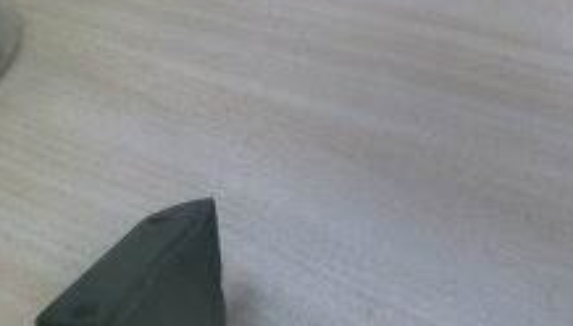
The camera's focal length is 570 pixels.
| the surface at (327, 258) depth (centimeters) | 12.1 |
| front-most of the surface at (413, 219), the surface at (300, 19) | surface at (413, 219) |
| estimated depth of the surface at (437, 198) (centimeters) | 12.4 |
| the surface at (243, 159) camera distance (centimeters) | 13.8 |
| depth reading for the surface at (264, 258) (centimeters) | 12.4 |
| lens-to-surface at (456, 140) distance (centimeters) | 13.1 |
